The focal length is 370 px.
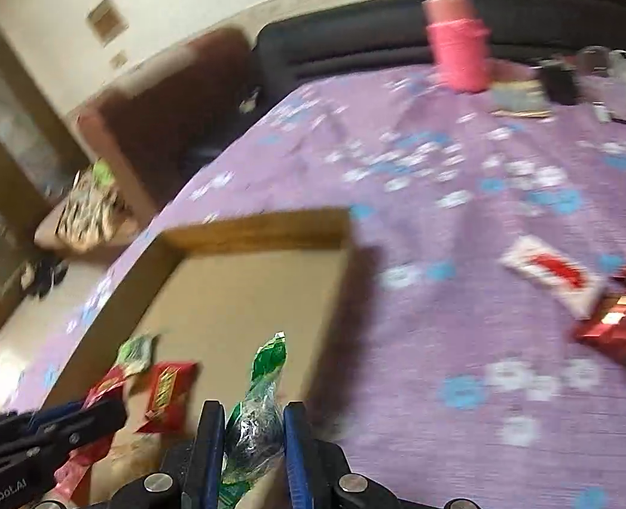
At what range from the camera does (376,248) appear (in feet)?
0.959

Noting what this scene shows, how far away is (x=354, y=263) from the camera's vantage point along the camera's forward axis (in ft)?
0.867

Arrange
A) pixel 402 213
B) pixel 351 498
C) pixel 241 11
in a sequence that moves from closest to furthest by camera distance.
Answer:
pixel 351 498 < pixel 402 213 < pixel 241 11

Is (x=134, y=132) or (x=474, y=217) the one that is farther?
(x=134, y=132)

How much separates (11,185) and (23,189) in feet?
0.418

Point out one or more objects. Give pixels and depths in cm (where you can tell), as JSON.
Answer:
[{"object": "crinkly green-and-clear candy wrapper", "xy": [257, 418]}, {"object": "purple flowered worktop", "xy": [463, 442], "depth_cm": 16.4}]

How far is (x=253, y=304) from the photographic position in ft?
0.931

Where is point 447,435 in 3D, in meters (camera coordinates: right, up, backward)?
(0.076, -0.092, -0.170)

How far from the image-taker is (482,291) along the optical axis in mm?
231

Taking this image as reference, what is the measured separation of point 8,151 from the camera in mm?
2189

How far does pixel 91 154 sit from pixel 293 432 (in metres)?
3.614

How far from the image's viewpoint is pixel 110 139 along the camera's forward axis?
115.5cm

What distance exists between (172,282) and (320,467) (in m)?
0.304

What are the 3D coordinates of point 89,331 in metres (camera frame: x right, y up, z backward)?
(-0.194, -0.063, -0.272)

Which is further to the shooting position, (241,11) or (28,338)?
(28,338)

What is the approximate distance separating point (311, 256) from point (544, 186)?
0.223 meters

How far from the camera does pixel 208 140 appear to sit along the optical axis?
1.405 meters

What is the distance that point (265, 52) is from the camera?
1517 millimetres
